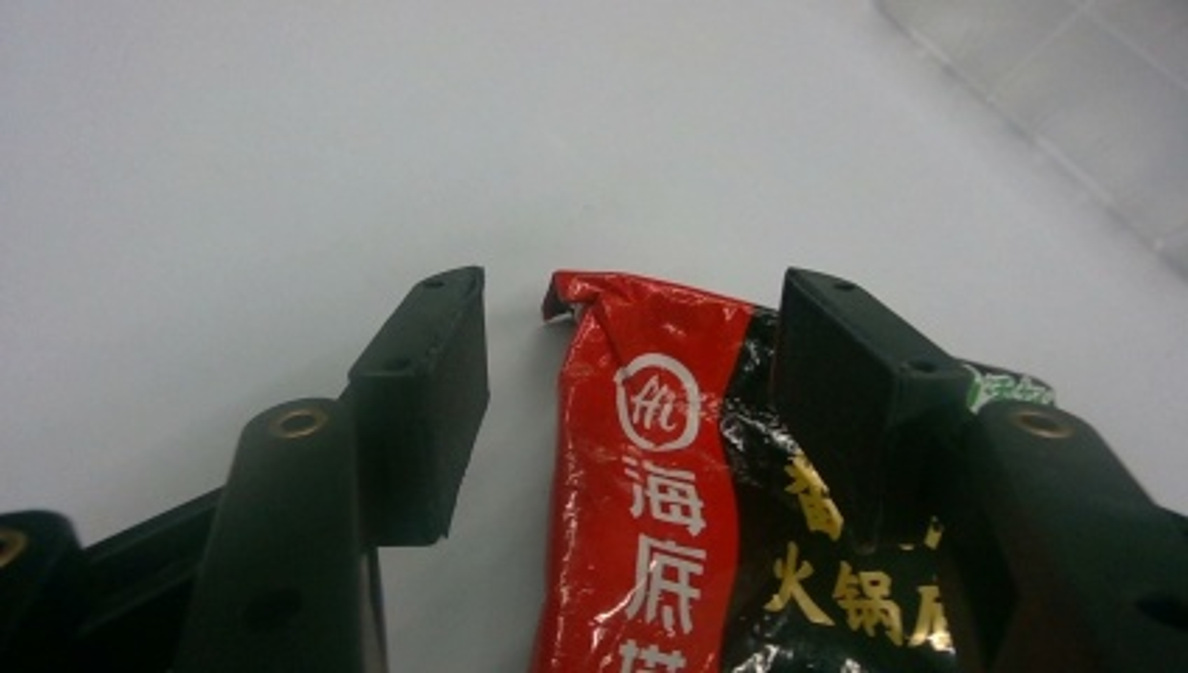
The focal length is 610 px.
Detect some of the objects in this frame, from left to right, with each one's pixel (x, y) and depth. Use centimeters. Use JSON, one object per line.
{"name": "red black food packet", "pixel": [690, 531], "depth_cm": 13.4}
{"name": "clear plastic container", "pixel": [1099, 88], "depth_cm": 25.7}

